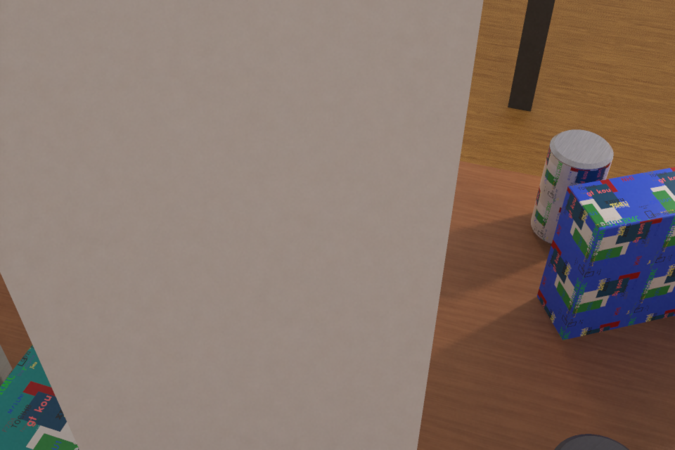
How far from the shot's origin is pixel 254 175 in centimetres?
30.1

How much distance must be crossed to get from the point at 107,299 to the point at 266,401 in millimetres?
108

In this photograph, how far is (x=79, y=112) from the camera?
281 millimetres

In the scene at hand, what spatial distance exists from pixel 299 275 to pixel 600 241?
42.3cm

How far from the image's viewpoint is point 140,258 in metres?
0.335

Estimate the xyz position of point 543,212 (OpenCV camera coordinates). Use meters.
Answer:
(0.230, -0.014, 0.857)

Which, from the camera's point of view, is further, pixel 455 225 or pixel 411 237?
pixel 455 225

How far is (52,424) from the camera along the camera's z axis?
637mm

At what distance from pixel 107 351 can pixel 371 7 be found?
225mm

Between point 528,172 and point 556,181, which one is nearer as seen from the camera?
point 556,181

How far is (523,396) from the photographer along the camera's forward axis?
2.404ft

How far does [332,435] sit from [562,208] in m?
0.390

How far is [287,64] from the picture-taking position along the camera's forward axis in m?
0.266

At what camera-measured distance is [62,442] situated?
0.625m

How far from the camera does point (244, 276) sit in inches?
13.49

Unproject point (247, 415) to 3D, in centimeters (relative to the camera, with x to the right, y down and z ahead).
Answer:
(-5.0, 10.5, 42.2)

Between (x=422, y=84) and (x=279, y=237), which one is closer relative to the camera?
(x=422, y=84)
